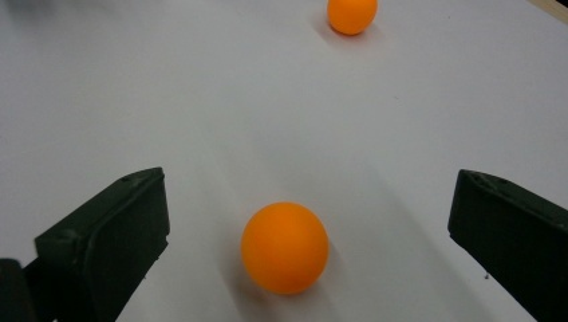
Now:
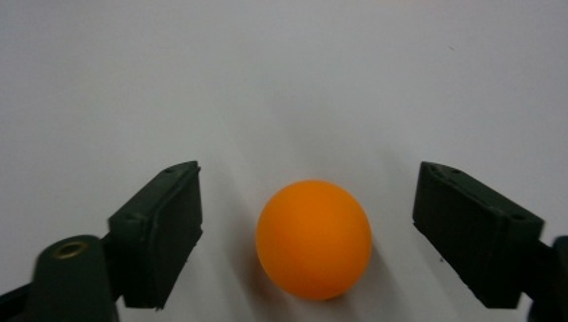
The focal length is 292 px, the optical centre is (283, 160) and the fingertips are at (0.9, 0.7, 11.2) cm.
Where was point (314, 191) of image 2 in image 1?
[285, 209]
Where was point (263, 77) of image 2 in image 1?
[246, 120]
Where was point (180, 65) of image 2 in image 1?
[177, 110]
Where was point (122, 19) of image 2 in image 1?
[129, 73]
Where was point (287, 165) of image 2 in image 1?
[266, 190]
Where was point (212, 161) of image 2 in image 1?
[203, 187]
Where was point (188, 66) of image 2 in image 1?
[183, 111]
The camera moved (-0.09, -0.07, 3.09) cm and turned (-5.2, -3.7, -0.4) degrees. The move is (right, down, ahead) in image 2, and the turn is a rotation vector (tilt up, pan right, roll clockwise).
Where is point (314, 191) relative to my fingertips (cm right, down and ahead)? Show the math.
In image 1: (285, 209)
Lens distortion: small
Corrected for the turn = (285, 209) rotated by (5.2, 3.7, 0.4) degrees = (304, 182)
Shift in x = 304 - 314 = -10 px
Pixels from centre = 304 - 283 = 21 px
Depth = (focal length × move right - pixels from centre × move ahead) / shift = (292 × (-0.09) - 21 × 3.09) / (-10) = (-26.28 - 64.89) / (-10) = -91.17 / (-10) = 9.1 cm
Right of the camera = (x - centre x) × depth / focal length = (314 - 283) × 9.1 / 292 = 1.0 cm
Down from the camera = (y - centre y) × depth / focal length = (191 - 160) × 9.1 / 292 = 1.0 cm
From the fingertips = (right, down, depth) - fingertips = (1.0, 1.0, 9.1) - (0.9, 0.7, 11.2) = (0.1, 0.3, -2.1) cm
Would closing now pinch that exact spot? yes
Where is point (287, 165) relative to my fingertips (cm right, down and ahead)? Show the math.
In image 1: (266, 190)
Lens distortion: small
Corrected for the turn = (266, 190) rotated by (5.2, 3.7, 0.4) degrees = (285, 163)
Shift in x = 285 - 287 = -2 px, too small to triangulate
Depth ≈ 13.3 cm
Right of the camera = (x - centre x) × depth / focal length = (287 - 283) × 13.3 / 292 = 0.2 cm
Down from the camera = (y - centre y) × depth / focal length = (165 - 160) × 13.3 / 292 = 0.2 cm
From the fingertips = (right, down, depth) - fingertips = (0.2, 0.2, 13.3) - (0.9, 0.7, 11.2) = (-0.7, -0.5, 2.1) cm
Would closing now pinch that exact spot? no
